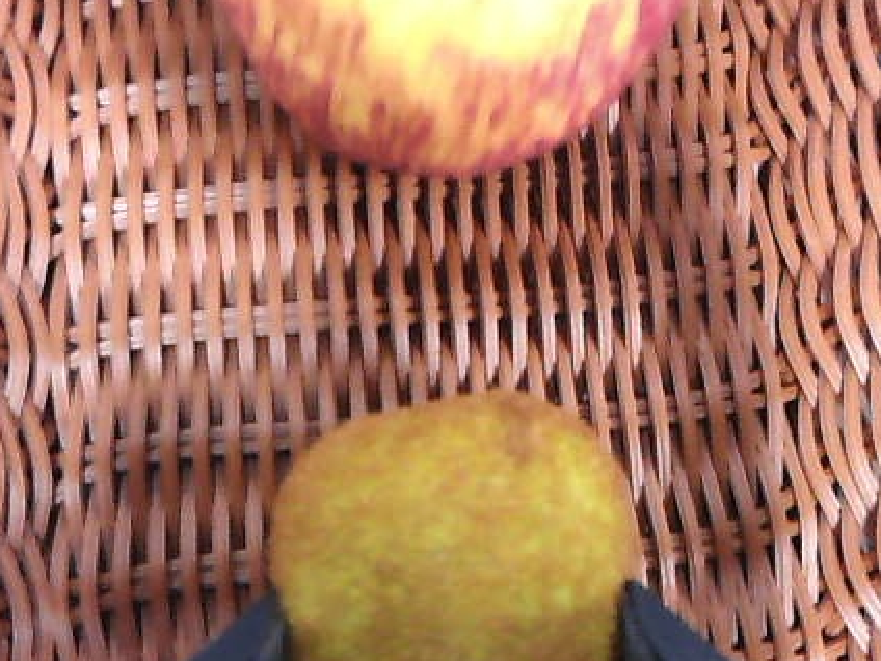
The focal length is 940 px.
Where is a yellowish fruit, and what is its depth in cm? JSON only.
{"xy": [454, 624], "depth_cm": 10.9}
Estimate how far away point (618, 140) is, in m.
0.179
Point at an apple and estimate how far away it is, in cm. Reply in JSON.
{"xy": [454, 13], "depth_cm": 11.7}
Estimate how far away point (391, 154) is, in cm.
14.0
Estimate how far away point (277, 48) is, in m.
0.130
